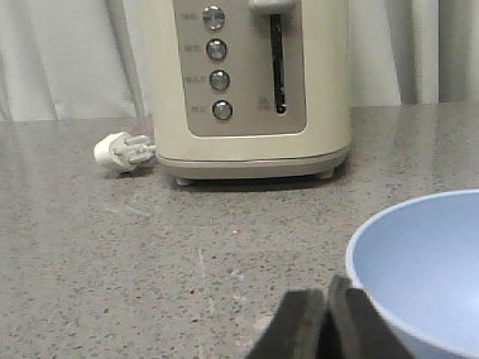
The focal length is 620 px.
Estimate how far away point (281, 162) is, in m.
0.443
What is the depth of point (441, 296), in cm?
28.4
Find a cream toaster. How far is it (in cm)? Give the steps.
Location: (242, 0)
Endpoints: (145, 54), (347, 48)
Apparent size = sqrt((347 - 145)^2 + (54 - 48)^2) = 202 px
Actual size: about 13.9 cm
Distance from the camera = focal length * actual size / apparent size = 620 * 13.9 / 202 = 42.7 cm
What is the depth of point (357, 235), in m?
0.253
